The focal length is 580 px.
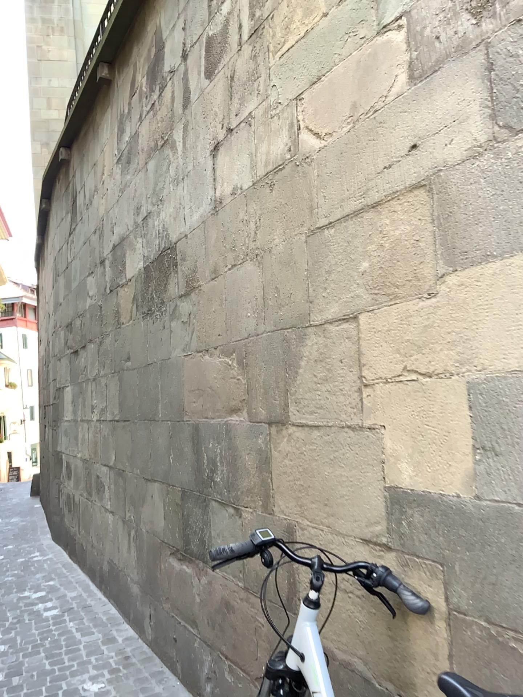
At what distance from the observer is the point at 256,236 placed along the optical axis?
93.9 inches

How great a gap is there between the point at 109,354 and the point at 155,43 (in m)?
2.17

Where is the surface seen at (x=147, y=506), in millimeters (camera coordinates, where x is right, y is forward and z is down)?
(-712, 3609, 987)

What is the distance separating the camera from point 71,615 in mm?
4211

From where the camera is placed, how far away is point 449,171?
1515 mm

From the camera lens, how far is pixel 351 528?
182cm

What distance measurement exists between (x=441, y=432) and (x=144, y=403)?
2.51 metres

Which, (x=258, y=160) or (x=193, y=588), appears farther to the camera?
(x=193, y=588)

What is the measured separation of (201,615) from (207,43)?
9.17ft

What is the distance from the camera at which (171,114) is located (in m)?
3.26

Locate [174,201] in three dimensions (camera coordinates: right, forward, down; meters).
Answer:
(-0.48, 3.18, -0.79)

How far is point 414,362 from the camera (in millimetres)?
1614

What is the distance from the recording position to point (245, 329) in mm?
2463

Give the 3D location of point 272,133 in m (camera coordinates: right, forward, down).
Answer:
(0.04, 2.28, -0.83)

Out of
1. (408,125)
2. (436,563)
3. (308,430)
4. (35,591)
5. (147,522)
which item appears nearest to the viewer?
(436,563)

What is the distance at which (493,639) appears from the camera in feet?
4.47

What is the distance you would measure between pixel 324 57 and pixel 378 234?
713mm

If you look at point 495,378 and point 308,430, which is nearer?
point 495,378

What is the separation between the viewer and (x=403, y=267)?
5.45ft

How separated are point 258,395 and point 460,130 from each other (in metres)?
1.24

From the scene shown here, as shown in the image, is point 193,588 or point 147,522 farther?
point 147,522

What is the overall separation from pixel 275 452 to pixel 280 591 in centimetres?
51

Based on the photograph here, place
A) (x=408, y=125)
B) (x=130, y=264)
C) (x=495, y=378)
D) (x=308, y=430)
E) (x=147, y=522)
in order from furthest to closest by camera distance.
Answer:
(x=130, y=264) > (x=147, y=522) > (x=308, y=430) > (x=408, y=125) > (x=495, y=378)
